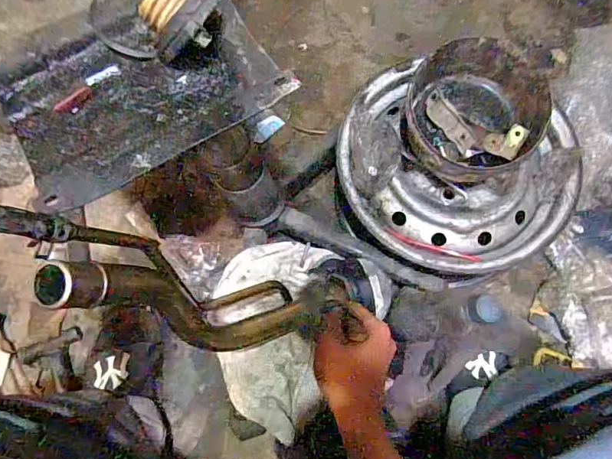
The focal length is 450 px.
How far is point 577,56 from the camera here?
0.832m

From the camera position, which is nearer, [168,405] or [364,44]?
[168,405]

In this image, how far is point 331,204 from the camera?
2.592 feet

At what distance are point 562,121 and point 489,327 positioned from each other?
0.331 m

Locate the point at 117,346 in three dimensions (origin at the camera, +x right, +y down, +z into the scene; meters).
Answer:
(-0.280, 0.176, 0.679)

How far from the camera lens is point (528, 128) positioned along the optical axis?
62.5cm

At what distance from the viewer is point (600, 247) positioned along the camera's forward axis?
714mm

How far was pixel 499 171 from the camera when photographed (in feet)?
2.112

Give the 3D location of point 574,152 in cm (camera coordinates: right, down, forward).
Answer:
(38.8, -11.1, 62.9)

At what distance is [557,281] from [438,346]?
0.238 metres

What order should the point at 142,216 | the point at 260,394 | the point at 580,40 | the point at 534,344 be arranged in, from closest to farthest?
the point at 260,394 < the point at 534,344 < the point at 142,216 < the point at 580,40

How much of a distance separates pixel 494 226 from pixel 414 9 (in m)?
0.530

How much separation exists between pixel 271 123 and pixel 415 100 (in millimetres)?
284

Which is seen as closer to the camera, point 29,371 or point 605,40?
point 29,371

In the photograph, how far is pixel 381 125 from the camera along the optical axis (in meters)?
0.668

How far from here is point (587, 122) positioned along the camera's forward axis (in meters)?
0.707

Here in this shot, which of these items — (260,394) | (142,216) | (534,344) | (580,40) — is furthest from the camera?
(580,40)

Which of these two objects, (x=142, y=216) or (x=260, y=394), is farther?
(x=142, y=216)

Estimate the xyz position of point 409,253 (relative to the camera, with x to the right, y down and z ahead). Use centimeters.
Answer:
(14.5, 3.4, 61.9)

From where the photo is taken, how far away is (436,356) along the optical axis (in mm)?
665

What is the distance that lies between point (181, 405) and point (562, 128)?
722mm

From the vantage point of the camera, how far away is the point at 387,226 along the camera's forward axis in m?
0.668

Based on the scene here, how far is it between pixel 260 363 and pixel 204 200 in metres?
0.317
